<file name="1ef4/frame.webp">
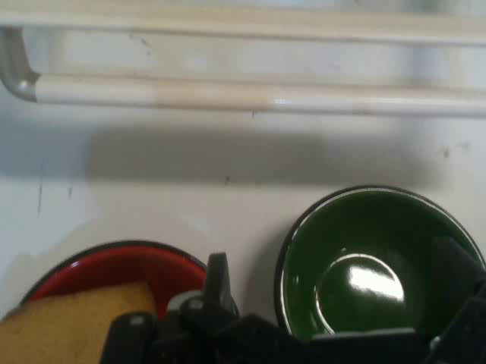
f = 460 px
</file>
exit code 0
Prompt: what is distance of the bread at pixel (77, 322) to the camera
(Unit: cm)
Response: From the lens, the bread at pixel (77, 322) is about 30.6 centimetres away.

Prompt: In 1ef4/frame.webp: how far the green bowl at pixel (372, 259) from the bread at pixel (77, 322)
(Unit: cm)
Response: The distance of the green bowl at pixel (372, 259) from the bread at pixel (77, 322) is about 24.9 centimetres.

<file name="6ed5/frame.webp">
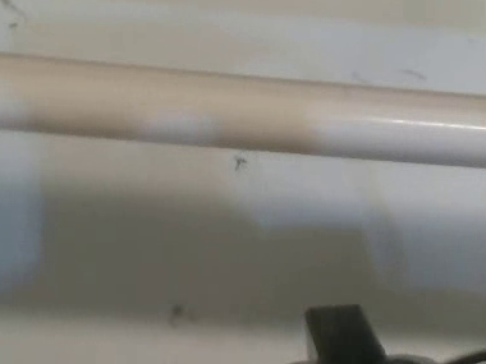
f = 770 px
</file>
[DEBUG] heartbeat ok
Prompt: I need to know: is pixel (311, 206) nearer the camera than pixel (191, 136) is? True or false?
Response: false

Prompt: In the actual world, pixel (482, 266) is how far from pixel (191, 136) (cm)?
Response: Measured in 3D, the distance from pixel (482, 266) to pixel (191, 136) is 21.3 centimetres.

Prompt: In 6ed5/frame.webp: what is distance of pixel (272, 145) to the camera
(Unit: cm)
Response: Pixel (272, 145) has a depth from the camera of 18.7 centimetres.

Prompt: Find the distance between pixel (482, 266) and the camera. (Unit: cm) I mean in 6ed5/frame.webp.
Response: Relative to the camera, pixel (482, 266) sits at a depth of 35.2 centimetres.

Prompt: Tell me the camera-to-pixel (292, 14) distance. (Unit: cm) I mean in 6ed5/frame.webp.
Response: Looking through the camera, pixel (292, 14) is about 38.3 centimetres away.

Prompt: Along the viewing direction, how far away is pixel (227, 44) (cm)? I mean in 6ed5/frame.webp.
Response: The camera sees pixel (227, 44) at a depth of 37.2 centimetres.

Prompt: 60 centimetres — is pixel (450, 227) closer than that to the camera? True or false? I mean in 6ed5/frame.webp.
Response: true

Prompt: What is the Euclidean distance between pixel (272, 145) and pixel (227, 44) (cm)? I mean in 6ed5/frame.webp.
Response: The direct distance between pixel (272, 145) and pixel (227, 44) works out to 19.3 centimetres.

